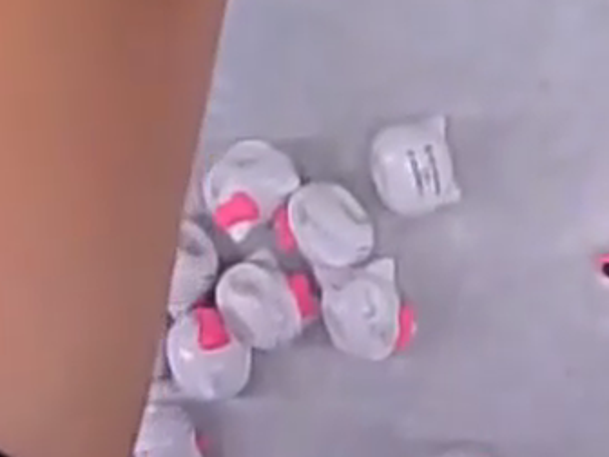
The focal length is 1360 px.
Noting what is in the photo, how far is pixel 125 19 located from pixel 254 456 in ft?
0.608

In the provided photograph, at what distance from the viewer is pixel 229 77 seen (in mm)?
389

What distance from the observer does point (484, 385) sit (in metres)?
0.371

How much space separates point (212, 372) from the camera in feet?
1.230

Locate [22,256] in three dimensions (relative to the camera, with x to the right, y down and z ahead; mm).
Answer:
(-43, 4, 218)

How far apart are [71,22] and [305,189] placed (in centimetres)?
15.7

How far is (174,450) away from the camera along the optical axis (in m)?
0.382

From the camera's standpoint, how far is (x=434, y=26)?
38.1 cm

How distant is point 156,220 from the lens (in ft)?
0.777

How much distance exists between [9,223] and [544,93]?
192 millimetres

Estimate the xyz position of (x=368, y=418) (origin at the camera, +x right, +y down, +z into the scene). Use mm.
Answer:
(18, 53, 380)

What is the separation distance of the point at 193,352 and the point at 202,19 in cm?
13.8

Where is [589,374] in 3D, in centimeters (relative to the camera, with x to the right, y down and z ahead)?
(7.7, 3.9, 36.1)

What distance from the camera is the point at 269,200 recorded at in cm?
37.6

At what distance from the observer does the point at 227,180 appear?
1.242 ft

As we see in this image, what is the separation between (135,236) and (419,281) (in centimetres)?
15.9

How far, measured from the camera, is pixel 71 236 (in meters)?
0.223
